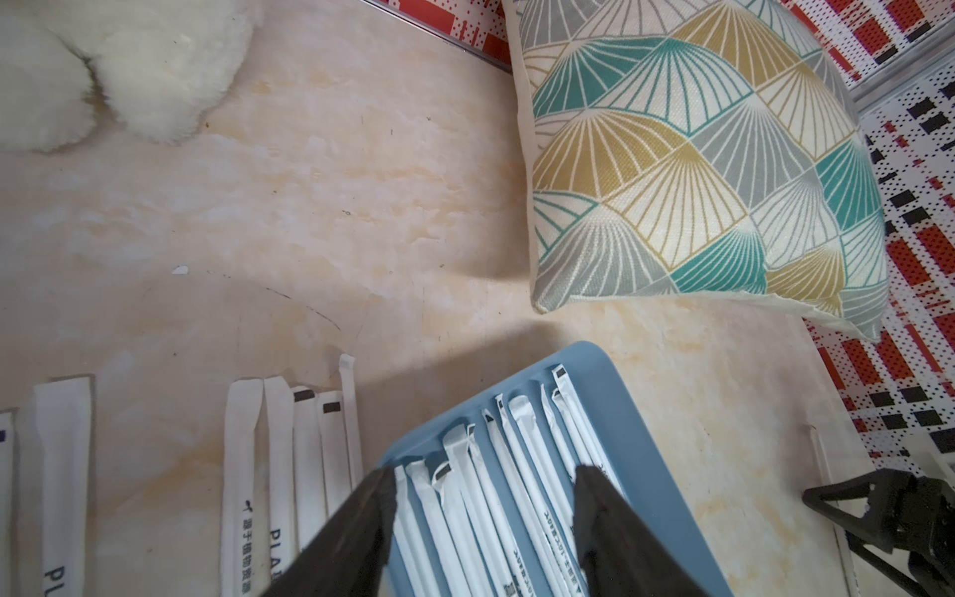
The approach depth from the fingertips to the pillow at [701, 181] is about 16.3 centimeters.
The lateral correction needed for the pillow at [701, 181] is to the right.
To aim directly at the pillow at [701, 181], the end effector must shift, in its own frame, up.
